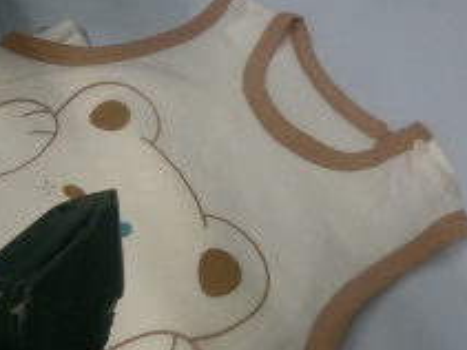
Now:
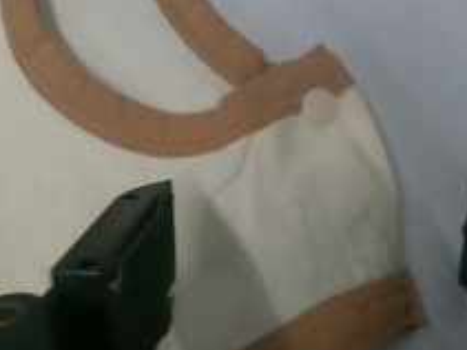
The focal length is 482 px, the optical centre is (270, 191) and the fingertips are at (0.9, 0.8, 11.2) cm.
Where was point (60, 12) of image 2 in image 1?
[279, 107]
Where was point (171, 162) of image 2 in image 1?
[354, 173]
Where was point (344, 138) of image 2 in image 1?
[431, 159]
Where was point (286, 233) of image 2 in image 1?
[416, 196]
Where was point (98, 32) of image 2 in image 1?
[302, 117]
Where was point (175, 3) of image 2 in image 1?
[338, 104]
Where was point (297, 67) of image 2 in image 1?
[408, 131]
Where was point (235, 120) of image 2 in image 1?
[383, 154]
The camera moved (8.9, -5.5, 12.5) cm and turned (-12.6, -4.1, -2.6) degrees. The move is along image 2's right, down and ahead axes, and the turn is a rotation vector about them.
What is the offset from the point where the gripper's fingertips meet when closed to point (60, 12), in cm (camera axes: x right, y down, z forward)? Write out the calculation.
In image 1: (279, 107)
Lens distortion: small
With the camera's turn undone = (279, 107) rotated by (12.6, 4.1, 2.6) degrees = (322, -8)
Parallax in x = 322 - 60 = 262 px
Pixels from centre = 322 - 270 = 52 px
Depth = (focal length × move right - pixels from centre × move ahead) / parallax = (482 × 8.9 - 52 × 12.5) / 262 = (4289.8 - 650) / 262 = 3639.8 / 262 = 13.9 cm
Right of the camera = (x - centre x) × depth / focal length = (60 - 270) × 13.9 / 482 = -6.1 cm
Down from the camera = (y - centre y) × depth / focal length = (12 - 191) × 13.9 / 482 = -5.2 cm
From the fingertips = (right, down, depth) - fingertips = (-6.1, -5.2, 13.9) - (0.9, 0.8, 11.2) = (-7.0, -6.0, 2.7) cm
Would the fingertips close on that exact spot? no
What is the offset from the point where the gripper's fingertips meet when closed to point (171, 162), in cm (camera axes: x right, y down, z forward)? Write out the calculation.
In image 1: (354, 173)
Lens distortion: small
With the camera's turn undone = (354, 173) rotated by (12.6, 4.1, 2.6) degrees = (397, 68)
Parallax in x = 397 - 171 = 226 px
Pixels from centre = 397 - 270 = 127 px
Depth = (focal length × move right - pixels from centre × move ahead) / parallax = (482 × 8.9 - 127 × 12.5) / 226 = (4289.8 - 1587.5) / 226 = 2702.3 / 226 = 12.0 cm
Right of the camera = (x - centre x) × depth / focal length = (171 - 270) × 12.0 / 482 = -2.5 cm
Down from the camera = (y - centre y) × depth / focal length = (162 - 191) × 12.0 / 482 = -0.7 cm
From the fingertips = (right, down, depth) - fingertips = (-2.5, -0.7, 12.0) - (0.9, 0.8, 11.2) = (-3.4, -1.5, 0.8) cm
Would the fingertips close on that exact spot? maybe
